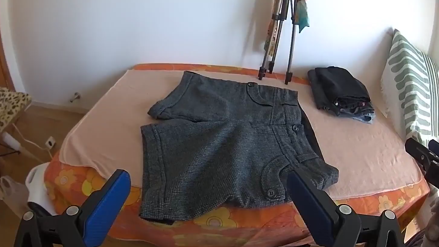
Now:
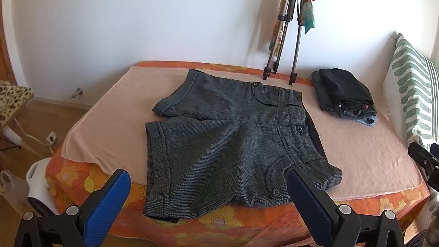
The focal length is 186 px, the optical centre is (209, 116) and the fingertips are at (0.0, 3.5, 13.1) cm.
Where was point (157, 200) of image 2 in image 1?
[152, 202]
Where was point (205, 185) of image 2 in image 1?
[200, 187]
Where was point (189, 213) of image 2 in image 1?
[184, 215]
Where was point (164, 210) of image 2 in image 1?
[159, 212]
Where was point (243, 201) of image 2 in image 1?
[238, 202]
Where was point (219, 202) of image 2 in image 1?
[213, 203]
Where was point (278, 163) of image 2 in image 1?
[273, 163]
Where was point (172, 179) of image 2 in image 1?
[167, 182]
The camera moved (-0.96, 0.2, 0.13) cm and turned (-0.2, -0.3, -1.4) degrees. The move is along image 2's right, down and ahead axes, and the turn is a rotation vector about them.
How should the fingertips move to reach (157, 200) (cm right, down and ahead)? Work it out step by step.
Same point in image 1: (152, 202)
Lens distortion: too large to triangulate
Depth ≈ 24.4 cm
Right of the camera ≈ -7.6 cm
Down from the camera ≈ 12.2 cm
Offset = (right, down, depth) - fingertips = (-7.6, 12.2, 24.4) - (0.0, 3.5, 13.1) = (-7.6, 8.7, 11.3) cm
Would the fingertips close on that exact spot? no
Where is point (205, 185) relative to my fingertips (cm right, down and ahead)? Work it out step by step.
Same point in image 1: (200, 187)
Lens distortion: small
With the camera's turn undone = (200, 187) rotated by (0.2, 0.3, 1.4) degrees = (199, 186)
Parallax in x = 199 - 205 = -6 px, too small to triangulate
Depth ≈ 30.1 cm
Right of the camera ≈ -0.6 cm
Down from the camera ≈ 11.7 cm
Offset = (right, down, depth) - fingertips = (-0.6, 11.7, 30.1) - (0.0, 3.5, 13.1) = (-0.6, 8.2, 17.0) cm
Would the fingertips close on that exact spot? no
